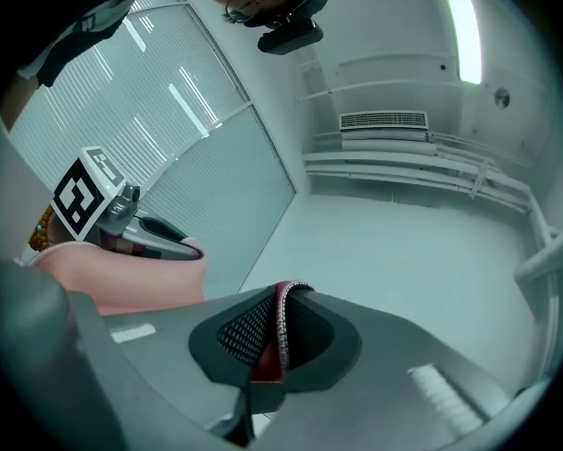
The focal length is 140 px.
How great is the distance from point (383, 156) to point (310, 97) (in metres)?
0.942

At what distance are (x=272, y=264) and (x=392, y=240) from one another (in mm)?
1187

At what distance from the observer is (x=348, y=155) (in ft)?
4.082

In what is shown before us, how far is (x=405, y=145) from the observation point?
2.899 feet

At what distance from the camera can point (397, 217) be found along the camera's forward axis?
1.163 metres

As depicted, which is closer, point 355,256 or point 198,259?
point 198,259

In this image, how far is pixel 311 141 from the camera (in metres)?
1.632

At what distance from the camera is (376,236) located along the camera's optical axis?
1.172m

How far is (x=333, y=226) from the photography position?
1438 mm

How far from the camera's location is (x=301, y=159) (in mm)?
1543

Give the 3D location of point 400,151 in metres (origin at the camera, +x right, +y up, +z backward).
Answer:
(1.106, 0.681, -0.942)

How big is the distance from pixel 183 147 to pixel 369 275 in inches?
63.19

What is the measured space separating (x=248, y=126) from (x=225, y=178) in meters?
0.464

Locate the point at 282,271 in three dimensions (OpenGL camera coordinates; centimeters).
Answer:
(1.3, -44.7, -132.6)

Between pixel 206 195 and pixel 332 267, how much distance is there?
1169 mm

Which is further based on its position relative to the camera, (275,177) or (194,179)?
(275,177)

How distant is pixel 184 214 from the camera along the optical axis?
721mm

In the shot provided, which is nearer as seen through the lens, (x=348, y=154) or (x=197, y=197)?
(x=197, y=197)

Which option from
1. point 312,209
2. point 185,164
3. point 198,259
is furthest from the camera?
point 312,209

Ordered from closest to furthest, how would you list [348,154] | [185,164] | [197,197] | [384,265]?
[185,164] < [197,197] < [384,265] < [348,154]

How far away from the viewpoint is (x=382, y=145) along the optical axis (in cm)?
101.8

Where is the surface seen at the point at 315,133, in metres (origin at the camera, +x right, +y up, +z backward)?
(0.480, 1.280, -1.684)

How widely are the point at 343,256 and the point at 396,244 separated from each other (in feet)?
1.662
